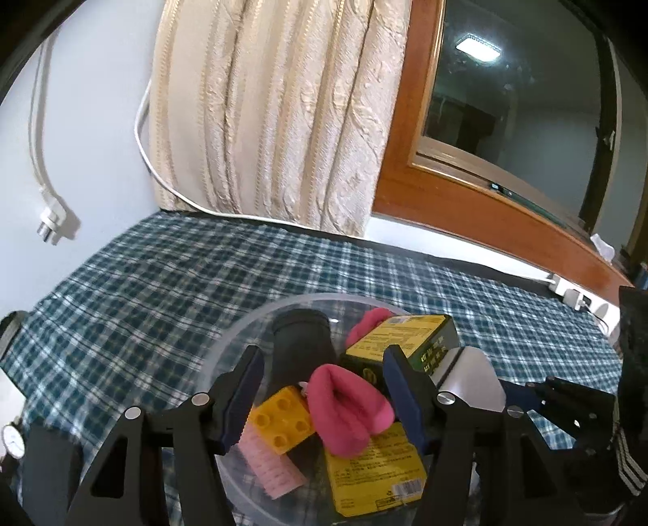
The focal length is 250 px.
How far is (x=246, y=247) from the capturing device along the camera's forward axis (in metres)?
0.36

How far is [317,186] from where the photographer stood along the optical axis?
40.4cm

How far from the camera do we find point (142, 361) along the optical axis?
0.569 feet

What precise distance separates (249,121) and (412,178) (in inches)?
11.38

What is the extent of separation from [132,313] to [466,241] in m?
0.56

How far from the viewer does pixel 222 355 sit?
0.572 ft

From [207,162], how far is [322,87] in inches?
8.85

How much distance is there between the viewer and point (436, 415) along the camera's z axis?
70 mm

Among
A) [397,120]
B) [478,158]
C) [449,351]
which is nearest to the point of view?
[449,351]

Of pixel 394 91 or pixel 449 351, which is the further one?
pixel 394 91

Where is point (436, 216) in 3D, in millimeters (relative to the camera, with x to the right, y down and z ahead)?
(209, -129, 426)

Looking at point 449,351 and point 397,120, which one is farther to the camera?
point 397,120

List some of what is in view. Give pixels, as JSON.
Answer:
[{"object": "clear bowl", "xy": [227, 344]}]

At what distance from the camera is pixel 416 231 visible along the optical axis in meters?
0.46

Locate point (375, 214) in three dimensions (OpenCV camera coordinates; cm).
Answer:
(9.3, -13.1, 44.7)

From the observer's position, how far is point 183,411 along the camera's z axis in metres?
0.07

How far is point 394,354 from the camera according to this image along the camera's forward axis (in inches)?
4.05

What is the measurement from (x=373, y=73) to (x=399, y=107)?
83 mm
